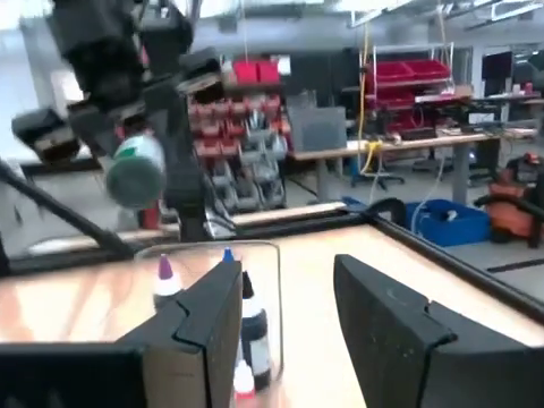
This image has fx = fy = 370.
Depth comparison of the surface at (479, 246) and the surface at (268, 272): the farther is the surface at (479, 246).
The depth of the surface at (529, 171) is 2.44 meters.
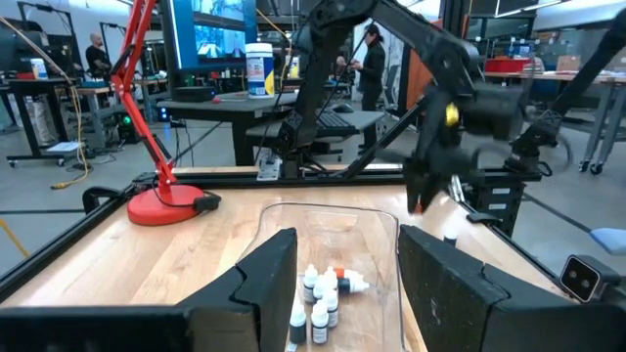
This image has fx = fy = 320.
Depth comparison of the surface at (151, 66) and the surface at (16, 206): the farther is the surface at (151, 66).
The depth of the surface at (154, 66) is 4.81 meters.
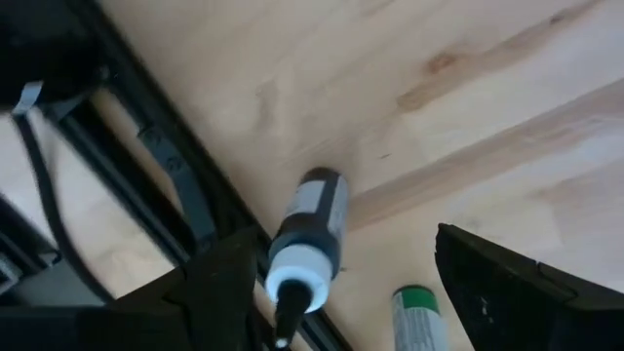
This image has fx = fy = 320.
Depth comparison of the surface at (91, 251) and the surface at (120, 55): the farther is the surface at (91, 251).
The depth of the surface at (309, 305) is 0.13 meters.
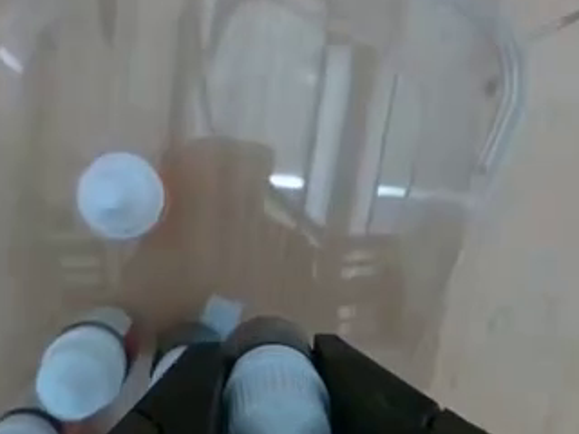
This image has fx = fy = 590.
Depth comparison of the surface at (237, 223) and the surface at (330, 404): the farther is the surface at (237, 223).
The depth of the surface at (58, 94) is 0.14 meters.
